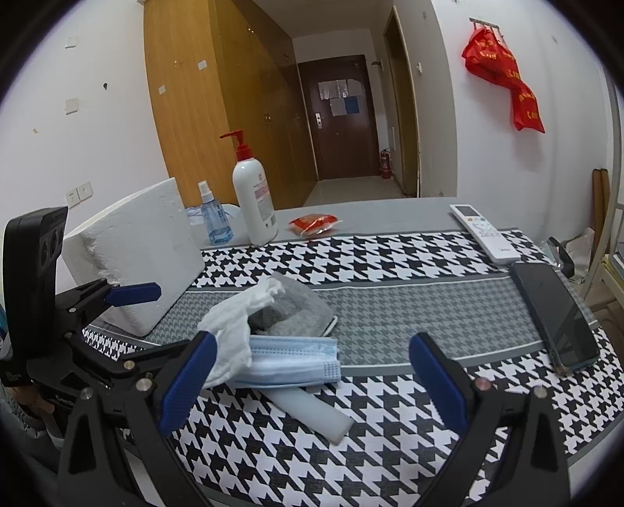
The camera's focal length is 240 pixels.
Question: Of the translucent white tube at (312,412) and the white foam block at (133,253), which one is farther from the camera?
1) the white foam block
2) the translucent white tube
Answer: 1

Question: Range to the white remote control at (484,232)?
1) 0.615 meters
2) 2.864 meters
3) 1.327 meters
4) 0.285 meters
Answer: 4

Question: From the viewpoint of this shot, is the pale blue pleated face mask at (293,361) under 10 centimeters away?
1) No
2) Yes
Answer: 1

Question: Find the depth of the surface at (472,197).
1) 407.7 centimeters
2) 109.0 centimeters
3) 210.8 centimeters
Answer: 2

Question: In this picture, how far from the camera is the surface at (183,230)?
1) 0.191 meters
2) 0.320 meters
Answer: 2

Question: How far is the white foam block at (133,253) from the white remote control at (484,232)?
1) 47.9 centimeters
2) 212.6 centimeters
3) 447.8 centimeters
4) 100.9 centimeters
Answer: 1

